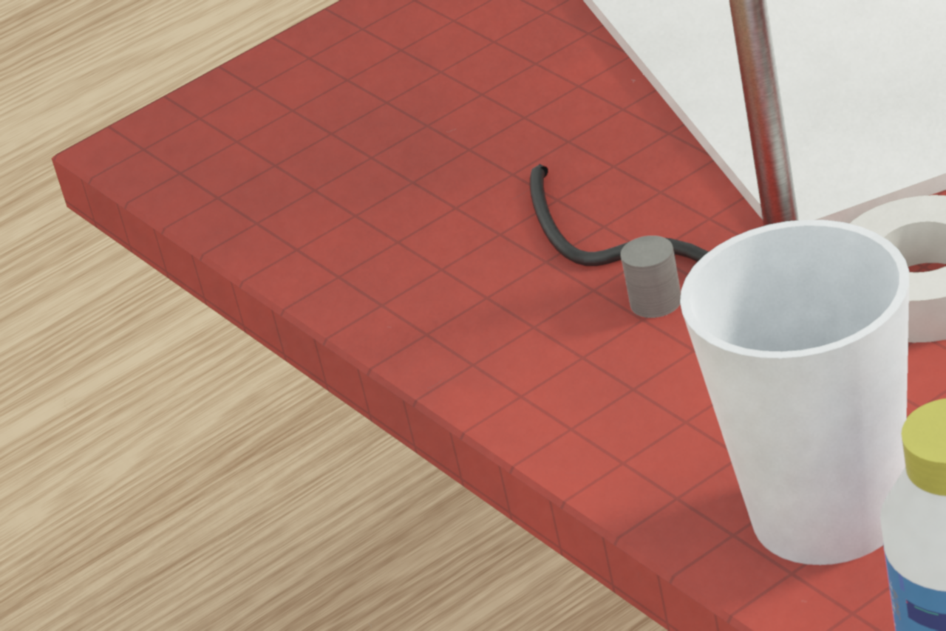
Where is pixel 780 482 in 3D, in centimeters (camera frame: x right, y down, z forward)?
(10.0, 5.5, 98.5)

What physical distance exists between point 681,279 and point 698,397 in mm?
74

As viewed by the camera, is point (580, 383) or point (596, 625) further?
point (596, 625)

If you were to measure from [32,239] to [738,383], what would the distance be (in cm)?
154.4

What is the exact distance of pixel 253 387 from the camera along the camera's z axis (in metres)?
2.222

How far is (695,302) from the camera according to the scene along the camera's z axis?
984 mm

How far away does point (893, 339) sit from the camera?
958mm

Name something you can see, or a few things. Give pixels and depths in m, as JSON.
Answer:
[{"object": "cap", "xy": [651, 276], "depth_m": 1.124}]

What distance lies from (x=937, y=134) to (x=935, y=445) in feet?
1.057

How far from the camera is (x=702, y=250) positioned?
1.155 metres

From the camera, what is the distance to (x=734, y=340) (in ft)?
3.311

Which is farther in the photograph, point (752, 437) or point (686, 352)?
point (686, 352)

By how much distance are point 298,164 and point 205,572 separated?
83.7 centimetres

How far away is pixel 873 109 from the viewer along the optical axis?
120.7cm

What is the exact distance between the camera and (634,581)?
1.039 meters

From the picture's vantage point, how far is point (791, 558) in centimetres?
101.1

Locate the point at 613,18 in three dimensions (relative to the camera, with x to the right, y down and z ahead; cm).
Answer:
(6.1, -12.8, 130.1)

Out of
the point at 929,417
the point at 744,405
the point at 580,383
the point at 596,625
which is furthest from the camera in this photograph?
the point at 596,625
